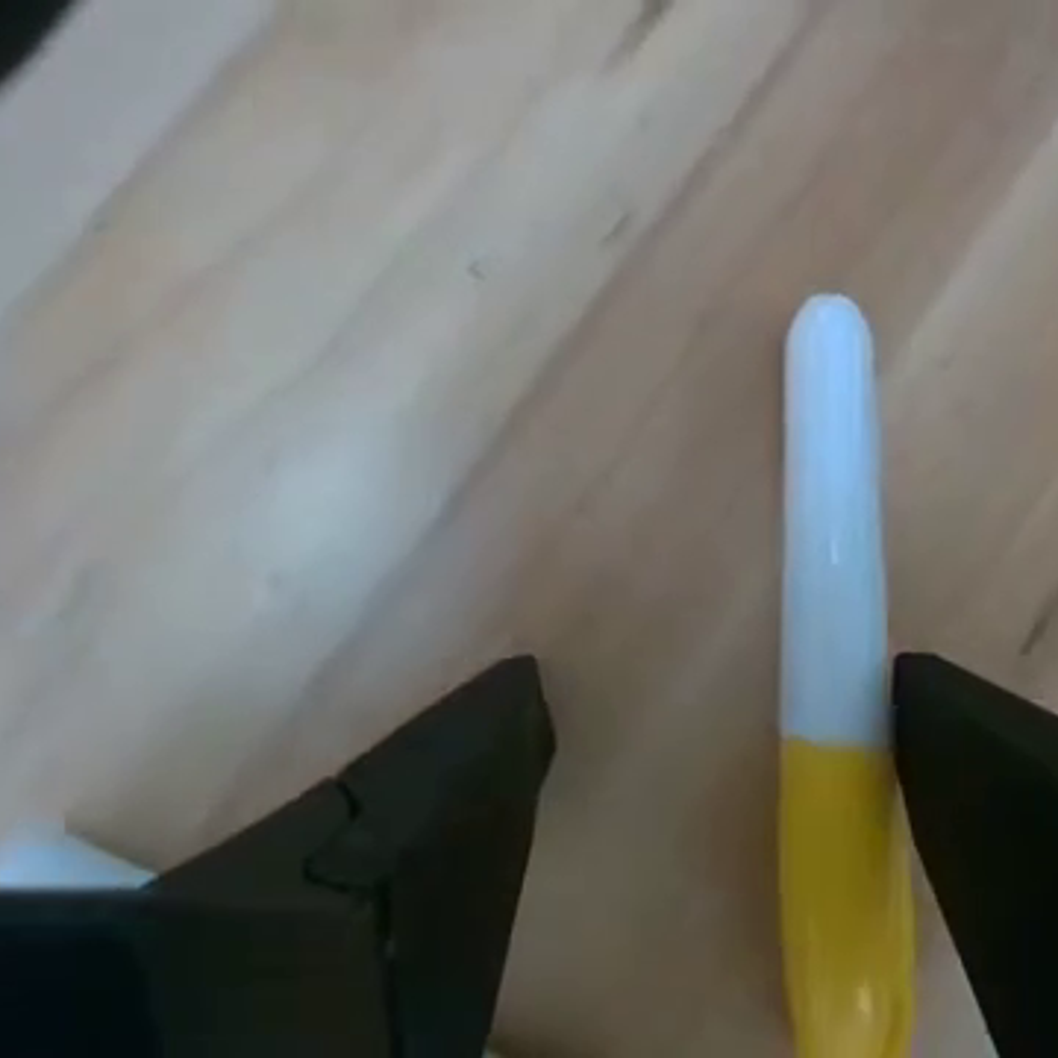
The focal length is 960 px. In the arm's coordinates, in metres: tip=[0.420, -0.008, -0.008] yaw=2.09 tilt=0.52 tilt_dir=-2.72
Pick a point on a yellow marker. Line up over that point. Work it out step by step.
Yellow marker: at (847, 927)
Where the gripper would land: (723, 704)
Error right in the image ~ 0.011 m
Error up in the image ~ -0.023 m
Image right, in the arm's axes = (cos(yaw), sin(yaw)) = (cos(2.09), sin(2.09)) = (-0.496, 0.868)
Image up, in the arm's axes = (-sin(yaw), cos(yaw)) = (-0.868, -0.496)
Move = error right * image right + error up * image up = 0.011 * (-0.496, 0.868) + (-0.023) * (-0.868, -0.496) = (0.015, 0.021) m
Target = tip + move = (0.420, -0.008) + (0.015, 0.021) = (0.435, 0.013) m
Length of the move = sqrt(0.015**2 + 0.021**2) = 0.026 m
Lined up to begin with (within 0.02 m)? 0.026 >= 0.02, so no
